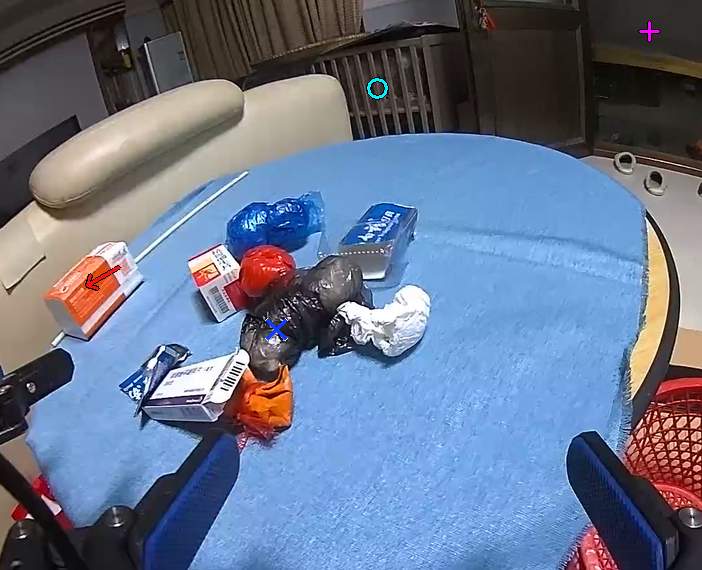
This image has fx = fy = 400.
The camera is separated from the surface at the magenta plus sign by 151.3 cm.
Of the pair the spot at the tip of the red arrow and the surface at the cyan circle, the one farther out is the surface at the cyan circle.
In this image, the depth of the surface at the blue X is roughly 30.6 cm.
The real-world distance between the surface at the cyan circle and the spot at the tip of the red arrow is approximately 216.6 cm.
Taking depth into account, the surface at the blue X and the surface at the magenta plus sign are 272.6 cm apart.
